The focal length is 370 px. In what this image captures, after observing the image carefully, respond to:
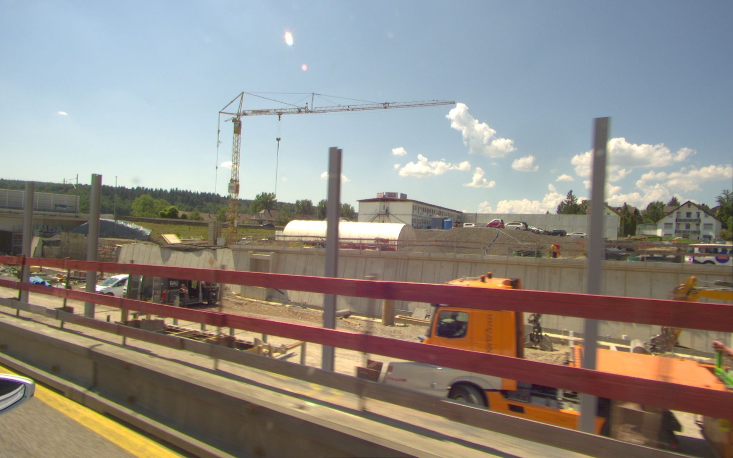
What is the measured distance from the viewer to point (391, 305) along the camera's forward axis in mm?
27970

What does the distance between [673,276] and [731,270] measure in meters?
2.55

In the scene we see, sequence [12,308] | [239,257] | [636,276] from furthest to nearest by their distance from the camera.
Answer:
[239,257]
[636,276]
[12,308]

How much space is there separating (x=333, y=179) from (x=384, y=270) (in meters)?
23.9

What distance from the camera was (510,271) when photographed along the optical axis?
26.9 metres

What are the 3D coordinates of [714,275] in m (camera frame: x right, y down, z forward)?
(20.06, 2.20, 21.67)

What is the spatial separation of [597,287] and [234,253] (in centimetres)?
3811

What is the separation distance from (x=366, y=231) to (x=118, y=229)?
5154cm

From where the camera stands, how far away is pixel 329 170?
323 inches

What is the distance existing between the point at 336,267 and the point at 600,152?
5.46 meters

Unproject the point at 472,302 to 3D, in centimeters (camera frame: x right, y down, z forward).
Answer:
(284, 171, 1006)

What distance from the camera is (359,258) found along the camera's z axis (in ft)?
108

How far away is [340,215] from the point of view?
27.9 feet

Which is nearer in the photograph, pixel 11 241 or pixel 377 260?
pixel 377 260

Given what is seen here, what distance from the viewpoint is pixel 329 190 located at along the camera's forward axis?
8.24m

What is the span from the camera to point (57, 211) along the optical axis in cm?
7345

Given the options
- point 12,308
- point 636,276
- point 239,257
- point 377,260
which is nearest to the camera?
point 12,308

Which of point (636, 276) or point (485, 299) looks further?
point (636, 276)

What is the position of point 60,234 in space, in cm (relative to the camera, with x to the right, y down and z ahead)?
(-5561, -20, 6789)

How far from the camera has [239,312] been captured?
2504cm

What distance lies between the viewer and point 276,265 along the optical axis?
1442 inches

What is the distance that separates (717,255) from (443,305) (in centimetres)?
2568
